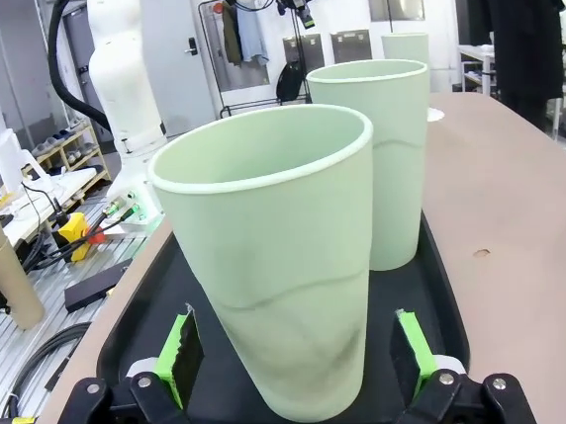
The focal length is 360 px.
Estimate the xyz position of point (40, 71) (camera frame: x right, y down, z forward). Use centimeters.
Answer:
(-242.4, -142.1, 281.7)

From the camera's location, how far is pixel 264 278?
0.380ft

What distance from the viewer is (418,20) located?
10.913 ft

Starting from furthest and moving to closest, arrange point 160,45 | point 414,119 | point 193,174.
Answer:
point 160,45
point 414,119
point 193,174

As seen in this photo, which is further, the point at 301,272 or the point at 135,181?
the point at 135,181

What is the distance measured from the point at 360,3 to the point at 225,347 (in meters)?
3.934

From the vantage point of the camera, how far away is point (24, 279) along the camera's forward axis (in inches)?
19.71

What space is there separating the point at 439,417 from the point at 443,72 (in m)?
4.266

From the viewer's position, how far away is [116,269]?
60.1 centimetres

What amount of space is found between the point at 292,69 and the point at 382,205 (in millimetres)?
3597

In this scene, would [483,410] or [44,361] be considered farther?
[44,361]

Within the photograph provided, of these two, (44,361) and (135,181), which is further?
(135,181)

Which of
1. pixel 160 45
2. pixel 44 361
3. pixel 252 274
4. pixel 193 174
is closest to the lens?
pixel 252 274

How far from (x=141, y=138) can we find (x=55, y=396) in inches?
21.60

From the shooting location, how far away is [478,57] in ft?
7.879

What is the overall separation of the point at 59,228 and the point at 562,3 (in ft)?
7.829

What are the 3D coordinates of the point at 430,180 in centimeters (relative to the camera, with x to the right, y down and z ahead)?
(17.7, -3.9, 40.6)

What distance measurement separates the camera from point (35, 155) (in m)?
2.420

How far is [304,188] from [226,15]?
3.736 metres

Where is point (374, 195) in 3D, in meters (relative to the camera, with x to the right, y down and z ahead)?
(0.064, -0.012, 0.246)

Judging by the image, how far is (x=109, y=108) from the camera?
61.8 cm

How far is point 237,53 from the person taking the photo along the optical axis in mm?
3422

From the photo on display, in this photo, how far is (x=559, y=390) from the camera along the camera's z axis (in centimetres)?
15.4
